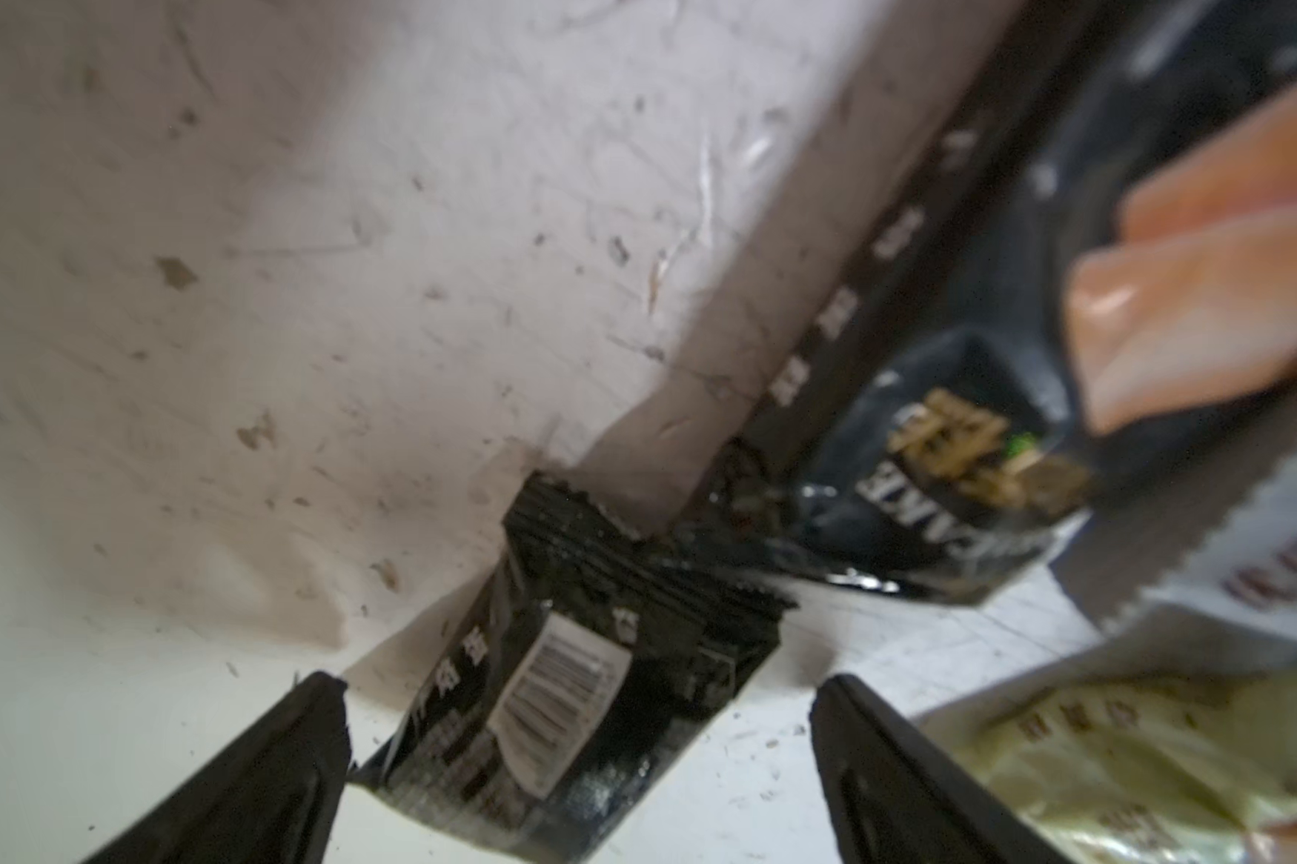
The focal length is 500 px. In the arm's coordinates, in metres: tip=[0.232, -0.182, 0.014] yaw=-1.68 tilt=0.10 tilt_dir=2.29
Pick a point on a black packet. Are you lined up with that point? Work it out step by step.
Black packet: at (602, 649)
Going straight down, the gripper lands at: (584, 698)
Gap right in the image ≈ 0.004 m
Gap up in the image ≈ 0.028 m
Image right, in the arm's axes = (cos(yaw), sin(yaw)) = (cos(-1.68), sin(-1.68)) = (-0.109, -0.994)
Image up, in the arm's axes = (-sin(yaw), cos(yaw)) = (0.994, -0.109)
Move = gap right * image right + gap up * image up = 0.004 * (-0.109, -0.994) + 0.028 * (0.994, -0.109) = (0.027, -0.007) m
Goal = tip + move = (0.232, -0.182) + (0.027, -0.007) = (0.259, -0.189) m
Length of the move = sqrt(0.027^2 + (-0.007)^2) = 0.028 m
Lined up (within 0.02 m)? 0.028 >= 0.02, so no
